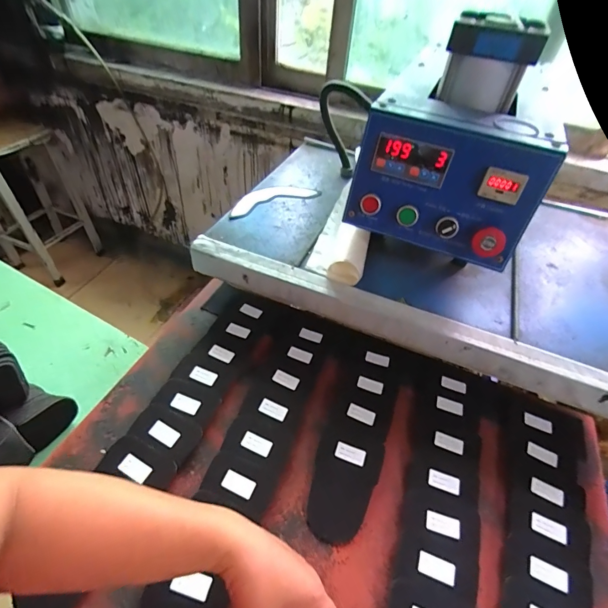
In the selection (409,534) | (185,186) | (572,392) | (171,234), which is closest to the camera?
(409,534)

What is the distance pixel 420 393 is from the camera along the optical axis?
1.873 feet

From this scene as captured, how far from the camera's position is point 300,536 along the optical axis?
1.436 ft

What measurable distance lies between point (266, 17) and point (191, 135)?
0.49 metres

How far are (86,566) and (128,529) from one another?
3.9 cm

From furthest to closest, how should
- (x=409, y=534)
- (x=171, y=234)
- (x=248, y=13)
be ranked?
1. (x=171, y=234)
2. (x=248, y=13)
3. (x=409, y=534)

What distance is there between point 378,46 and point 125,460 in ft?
3.96

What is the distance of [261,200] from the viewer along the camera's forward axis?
28.31 inches

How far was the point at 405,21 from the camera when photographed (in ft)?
3.33

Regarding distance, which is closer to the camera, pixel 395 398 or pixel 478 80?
pixel 478 80

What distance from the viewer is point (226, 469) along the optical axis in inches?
18.59

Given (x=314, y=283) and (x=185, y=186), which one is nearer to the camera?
(x=314, y=283)

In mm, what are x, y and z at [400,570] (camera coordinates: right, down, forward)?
(112, 308, 416)

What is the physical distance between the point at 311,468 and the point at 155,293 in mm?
1639

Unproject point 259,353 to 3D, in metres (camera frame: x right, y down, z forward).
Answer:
(-0.074, 0.084, 0.603)

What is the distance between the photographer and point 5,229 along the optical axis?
5.544 ft

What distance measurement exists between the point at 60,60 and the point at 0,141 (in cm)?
38.6

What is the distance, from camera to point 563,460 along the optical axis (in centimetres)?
51.4

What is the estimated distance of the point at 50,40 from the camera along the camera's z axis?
4.266ft

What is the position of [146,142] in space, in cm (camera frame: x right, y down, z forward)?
(-66.9, -68.5, 152.9)

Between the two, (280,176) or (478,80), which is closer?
(478,80)

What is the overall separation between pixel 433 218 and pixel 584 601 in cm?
48.0

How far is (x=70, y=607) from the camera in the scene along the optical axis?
37.3 cm
